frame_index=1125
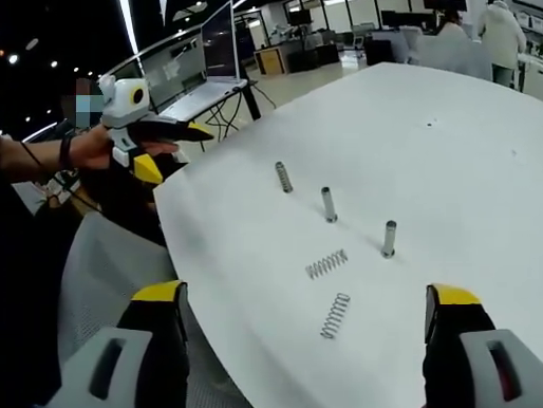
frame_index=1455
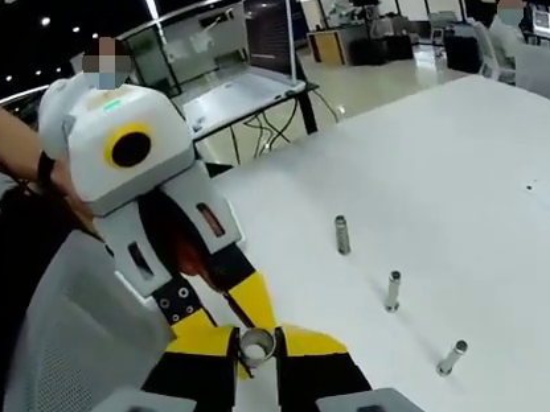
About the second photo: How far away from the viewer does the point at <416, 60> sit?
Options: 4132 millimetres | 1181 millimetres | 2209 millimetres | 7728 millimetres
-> 4132 millimetres
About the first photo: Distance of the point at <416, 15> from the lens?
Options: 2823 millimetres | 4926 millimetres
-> 2823 millimetres
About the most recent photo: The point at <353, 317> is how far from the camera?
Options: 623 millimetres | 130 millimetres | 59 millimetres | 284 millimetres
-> 284 millimetres
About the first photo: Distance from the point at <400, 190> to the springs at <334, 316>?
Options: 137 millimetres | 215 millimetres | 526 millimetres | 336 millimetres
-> 215 millimetres
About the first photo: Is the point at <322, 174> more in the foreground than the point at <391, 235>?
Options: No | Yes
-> No
